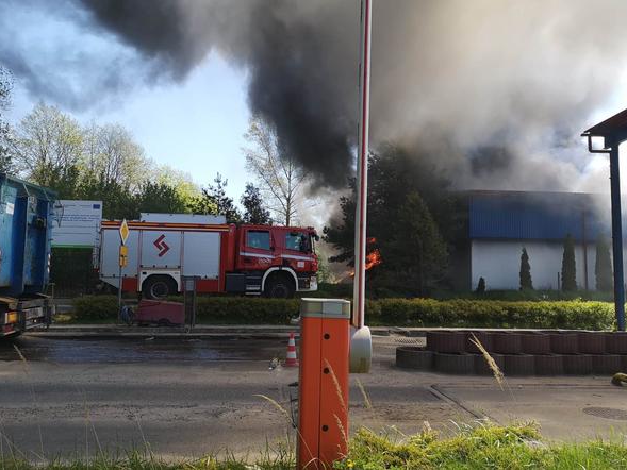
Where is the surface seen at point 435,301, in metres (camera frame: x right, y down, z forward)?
(3.48, 1.89, 15.22)

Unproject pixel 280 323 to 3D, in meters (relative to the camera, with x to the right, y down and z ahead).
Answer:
(-0.86, 2.33, 14.07)

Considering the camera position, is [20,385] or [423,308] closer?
[20,385]

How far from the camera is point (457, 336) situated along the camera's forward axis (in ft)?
25.8

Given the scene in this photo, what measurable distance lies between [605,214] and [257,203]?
53.8 ft

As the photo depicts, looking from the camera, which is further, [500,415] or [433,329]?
[433,329]

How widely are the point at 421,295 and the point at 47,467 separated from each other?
781 inches

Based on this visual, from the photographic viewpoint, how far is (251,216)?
27766mm

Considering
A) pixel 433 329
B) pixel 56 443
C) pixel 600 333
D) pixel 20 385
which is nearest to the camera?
pixel 56 443

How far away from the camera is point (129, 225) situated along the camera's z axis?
17.2 meters

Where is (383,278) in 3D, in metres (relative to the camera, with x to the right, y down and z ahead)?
(3.02, 1.85, 23.05)

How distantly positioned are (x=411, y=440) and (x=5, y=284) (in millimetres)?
8389

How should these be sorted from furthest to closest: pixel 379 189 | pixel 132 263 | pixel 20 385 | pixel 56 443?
1. pixel 379 189
2. pixel 132 263
3. pixel 20 385
4. pixel 56 443

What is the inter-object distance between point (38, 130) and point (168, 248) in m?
21.3

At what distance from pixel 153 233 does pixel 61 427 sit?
13.2 metres

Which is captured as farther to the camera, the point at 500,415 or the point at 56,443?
the point at 500,415

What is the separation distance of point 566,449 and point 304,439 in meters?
1.61

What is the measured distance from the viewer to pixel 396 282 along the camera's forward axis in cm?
2269

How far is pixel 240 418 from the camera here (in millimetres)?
4933

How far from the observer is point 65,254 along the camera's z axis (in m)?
22.0

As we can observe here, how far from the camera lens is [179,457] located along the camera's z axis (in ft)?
12.1

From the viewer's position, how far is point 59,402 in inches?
217

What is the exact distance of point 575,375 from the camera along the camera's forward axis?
7.42 metres
